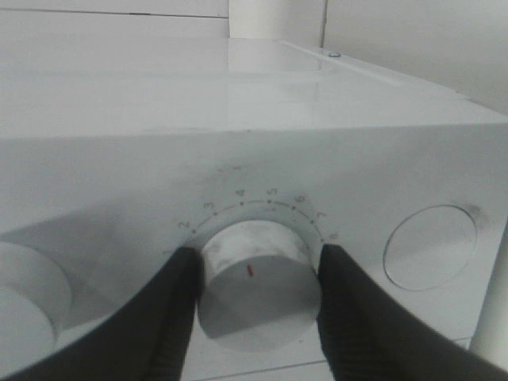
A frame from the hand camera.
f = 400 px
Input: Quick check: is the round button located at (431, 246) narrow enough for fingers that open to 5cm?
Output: yes
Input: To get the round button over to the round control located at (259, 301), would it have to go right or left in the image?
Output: left
